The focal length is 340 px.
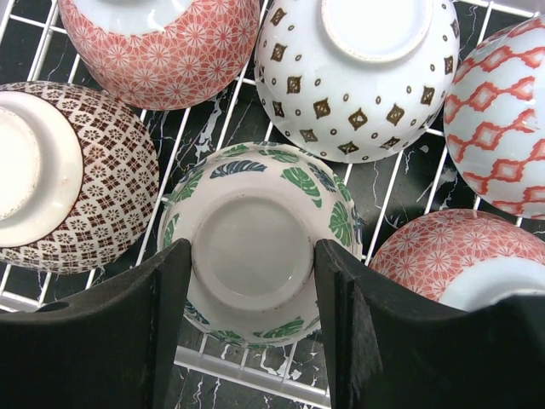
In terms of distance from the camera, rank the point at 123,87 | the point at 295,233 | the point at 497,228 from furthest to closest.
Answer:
1. the point at 123,87
2. the point at 497,228
3. the point at 295,233

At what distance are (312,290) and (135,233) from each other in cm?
11.2

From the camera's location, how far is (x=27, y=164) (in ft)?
0.47

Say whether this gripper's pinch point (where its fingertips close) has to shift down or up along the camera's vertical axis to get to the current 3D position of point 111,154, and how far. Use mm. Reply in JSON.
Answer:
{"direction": "up", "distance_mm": 44}

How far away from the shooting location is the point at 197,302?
0.506 ft

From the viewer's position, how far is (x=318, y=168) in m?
0.18

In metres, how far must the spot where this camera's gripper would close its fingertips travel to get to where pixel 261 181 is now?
0.03

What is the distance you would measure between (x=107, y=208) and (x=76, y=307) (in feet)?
0.36

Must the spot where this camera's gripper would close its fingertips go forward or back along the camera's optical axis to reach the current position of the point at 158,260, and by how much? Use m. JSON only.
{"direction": "back", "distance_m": 0.038}

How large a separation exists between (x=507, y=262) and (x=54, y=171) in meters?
0.21

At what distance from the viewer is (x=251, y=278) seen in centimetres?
14.6

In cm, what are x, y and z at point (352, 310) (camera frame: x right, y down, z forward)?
(2.1, 2.7, 8.7)

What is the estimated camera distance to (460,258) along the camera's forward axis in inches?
6.17

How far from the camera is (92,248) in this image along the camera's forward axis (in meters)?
0.18

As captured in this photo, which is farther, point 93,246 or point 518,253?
point 93,246

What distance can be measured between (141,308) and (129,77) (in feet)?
0.46

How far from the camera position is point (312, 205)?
15.5cm

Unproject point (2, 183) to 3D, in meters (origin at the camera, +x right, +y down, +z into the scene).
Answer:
(-0.118, -0.010, 0.145)

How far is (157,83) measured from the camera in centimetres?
18.0

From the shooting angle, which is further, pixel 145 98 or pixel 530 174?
pixel 145 98

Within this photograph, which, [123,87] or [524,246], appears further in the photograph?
[123,87]

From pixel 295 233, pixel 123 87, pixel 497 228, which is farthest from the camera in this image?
pixel 123 87

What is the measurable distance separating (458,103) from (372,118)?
0.206ft

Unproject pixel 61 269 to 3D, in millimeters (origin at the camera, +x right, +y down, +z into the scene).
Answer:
(-118, 35, 186)

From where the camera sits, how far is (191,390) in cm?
24.6

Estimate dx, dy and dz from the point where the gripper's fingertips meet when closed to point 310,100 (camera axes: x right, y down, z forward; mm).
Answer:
(26, -69, 15)

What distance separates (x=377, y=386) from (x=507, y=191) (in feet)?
0.52
